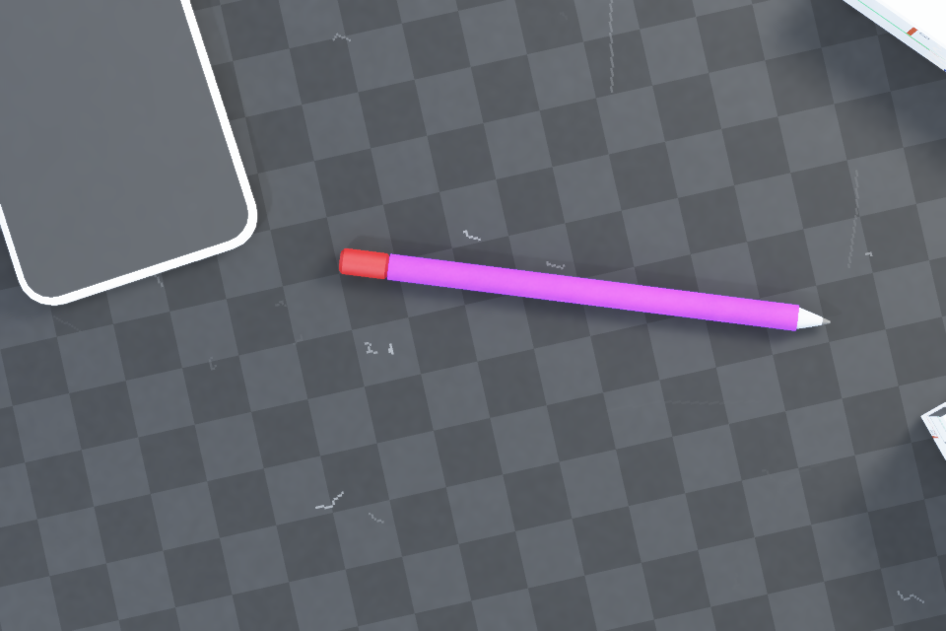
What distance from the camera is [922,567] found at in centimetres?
78.9

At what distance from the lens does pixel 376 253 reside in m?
0.786

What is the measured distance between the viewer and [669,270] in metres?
0.791

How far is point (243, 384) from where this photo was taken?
0.791 m

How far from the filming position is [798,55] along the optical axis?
79.3 centimetres

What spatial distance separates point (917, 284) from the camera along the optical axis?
0.791 metres

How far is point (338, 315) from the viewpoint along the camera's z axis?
2.596ft

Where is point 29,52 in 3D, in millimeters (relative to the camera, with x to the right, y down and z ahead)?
(-132, -78, 785)

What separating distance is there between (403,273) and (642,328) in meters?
0.074

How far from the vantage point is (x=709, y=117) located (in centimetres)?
79.3

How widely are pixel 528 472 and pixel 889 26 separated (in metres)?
0.170

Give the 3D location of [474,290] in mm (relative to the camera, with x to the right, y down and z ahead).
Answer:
(0, -7, 787)

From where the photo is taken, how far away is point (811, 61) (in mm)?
793

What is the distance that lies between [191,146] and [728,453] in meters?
0.184

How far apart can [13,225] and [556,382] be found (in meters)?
0.168

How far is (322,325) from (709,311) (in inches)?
4.53

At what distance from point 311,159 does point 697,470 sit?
0.148m

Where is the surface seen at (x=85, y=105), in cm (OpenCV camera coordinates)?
(-11.5, -6.2, 78.5)
